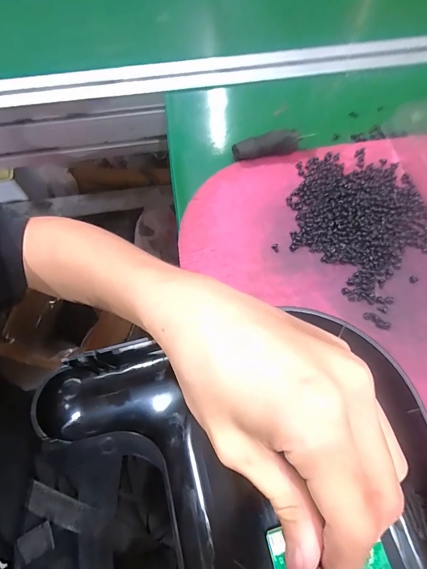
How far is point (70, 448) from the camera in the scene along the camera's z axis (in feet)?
0.620

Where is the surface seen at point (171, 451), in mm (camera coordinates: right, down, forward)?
(-26, 103, 201)

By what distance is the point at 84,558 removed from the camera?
0.311 metres

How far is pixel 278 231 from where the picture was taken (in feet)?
0.839

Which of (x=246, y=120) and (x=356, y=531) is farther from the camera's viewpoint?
(x=246, y=120)

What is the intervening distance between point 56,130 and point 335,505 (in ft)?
1.353

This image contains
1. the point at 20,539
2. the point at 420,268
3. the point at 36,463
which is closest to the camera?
the point at 420,268

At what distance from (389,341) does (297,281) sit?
7.4 centimetres

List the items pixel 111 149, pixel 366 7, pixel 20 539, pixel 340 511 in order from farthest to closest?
pixel 366 7 > pixel 111 149 > pixel 20 539 > pixel 340 511

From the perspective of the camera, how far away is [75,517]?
12.62 inches

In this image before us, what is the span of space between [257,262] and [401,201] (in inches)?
4.95

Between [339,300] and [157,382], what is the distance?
0.140 meters

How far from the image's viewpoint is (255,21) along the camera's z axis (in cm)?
82.5

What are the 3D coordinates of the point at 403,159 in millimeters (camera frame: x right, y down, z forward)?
(163, -107, 279)

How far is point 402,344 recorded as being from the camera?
22.4 centimetres

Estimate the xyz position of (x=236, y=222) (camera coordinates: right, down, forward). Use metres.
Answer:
(0.019, -0.049, 0.261)

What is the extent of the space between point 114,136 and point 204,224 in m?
0.200

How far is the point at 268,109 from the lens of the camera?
0.309 meters

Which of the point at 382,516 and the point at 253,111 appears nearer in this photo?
the point at 382,516

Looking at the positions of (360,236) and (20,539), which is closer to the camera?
(360,236)

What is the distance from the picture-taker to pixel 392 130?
29.5cm

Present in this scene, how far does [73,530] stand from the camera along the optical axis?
316mm

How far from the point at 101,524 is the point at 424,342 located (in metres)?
0.340
